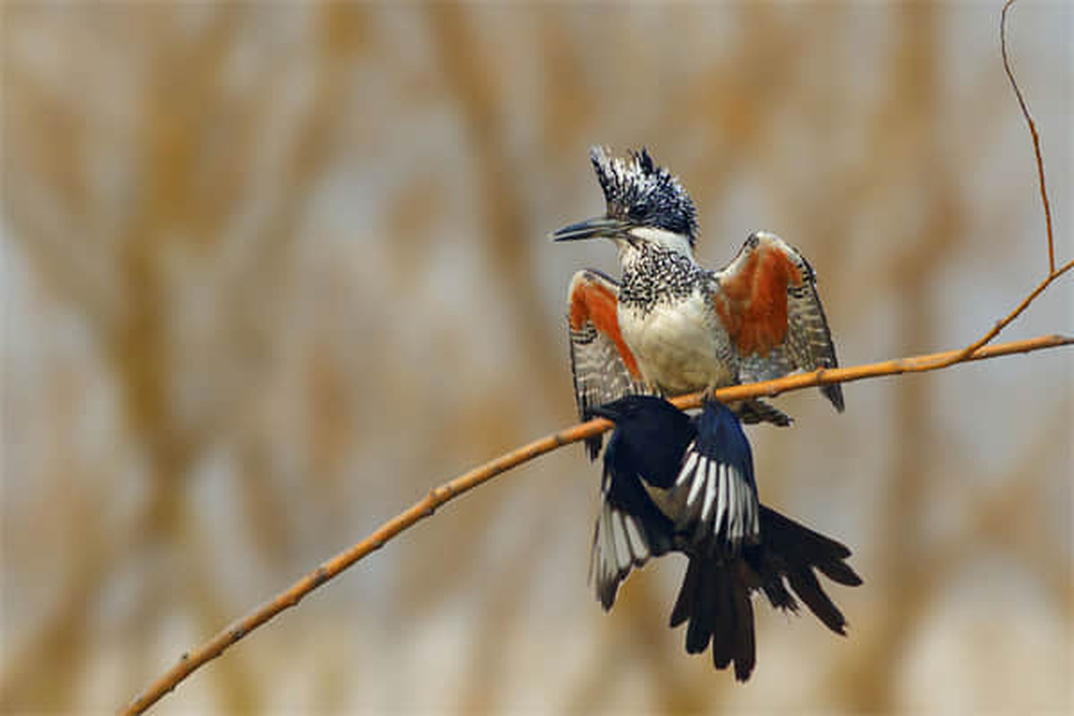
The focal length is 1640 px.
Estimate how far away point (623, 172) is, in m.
1.630
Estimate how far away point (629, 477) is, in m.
1.382
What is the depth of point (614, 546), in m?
1.365
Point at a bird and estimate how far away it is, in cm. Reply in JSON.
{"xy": [684, 305], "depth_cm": 164.1}
